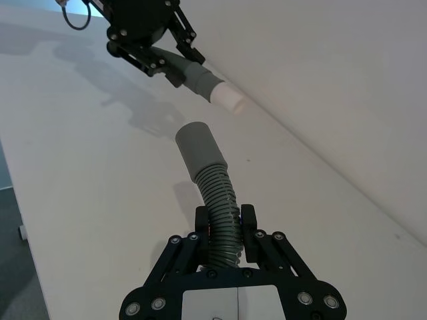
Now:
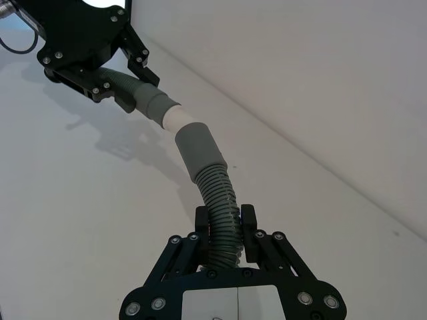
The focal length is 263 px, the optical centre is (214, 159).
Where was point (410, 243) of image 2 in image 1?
[410, 247]
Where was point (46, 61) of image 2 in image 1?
[113, 37]
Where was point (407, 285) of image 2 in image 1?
[403, 283]
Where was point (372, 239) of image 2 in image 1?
[375, 238]
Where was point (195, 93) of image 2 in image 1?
hidden
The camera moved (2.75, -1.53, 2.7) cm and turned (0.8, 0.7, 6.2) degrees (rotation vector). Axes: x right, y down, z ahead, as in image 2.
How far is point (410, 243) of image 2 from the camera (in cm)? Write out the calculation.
In image 1: (410, 247)
Lens distortion: small
Corrected for the turn = (410, 247) rotated by (-0.8, -0.7, -6.2) degrees = (414, 229)
Disparity in y = 229 − 243 = -14 px
Pixels from centre = 229 − 159 = 70 px
Depth = (focal length × move down − pixels from centre × move ahead) / disparity = (263 × (-1.53) − 70 × 2.7) / (-14) = (-402.39 − 189) / (-14) = -591.39 / (-14) = 42.2 cm
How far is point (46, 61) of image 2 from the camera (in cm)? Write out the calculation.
In image 1: (113, 37)
Lens distortion: small
Corrected for the turn = (113, 37) rotated by (-0.8, -0.7, -6.2) degrees = (98, 53)
Disparity in x = 98 − 46 = 52 px
Pixels from centre = 98 − 214 = -116 px
Depth = (focal length × move right − pixels from centre × move ahead) / disparity = (263 × 2.75 − (-116) × 2.7) / 52 = (723.25 − (-313.2)) / 52 = 1036.45 / 52 = 19.9 cm
